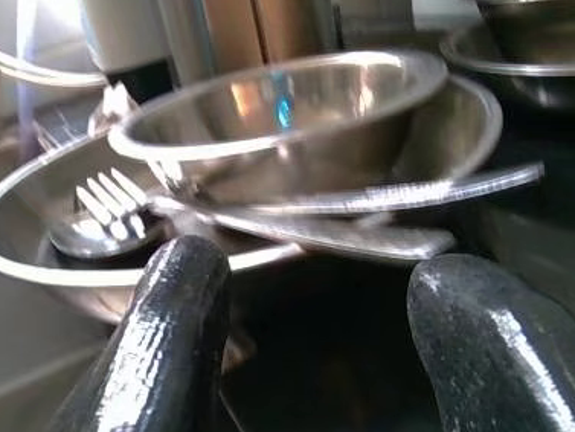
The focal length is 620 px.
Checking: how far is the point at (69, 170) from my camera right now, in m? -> The point at (69, 170) sits about 0.272 m away.
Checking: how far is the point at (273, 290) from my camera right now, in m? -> The point at (273, 290) sits about 0.159 m away.
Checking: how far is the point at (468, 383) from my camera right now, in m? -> The point at (468, 383) sits about 0.076 m away.
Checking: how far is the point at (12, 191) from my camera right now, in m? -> The point at (12, 191) sits about 0.240 m away.
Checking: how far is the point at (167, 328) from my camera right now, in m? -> The point at (167, 328) sits about 0.069 m away.
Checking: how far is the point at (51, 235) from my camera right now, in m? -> The point at (51, 235) sits about 0.241 m away.
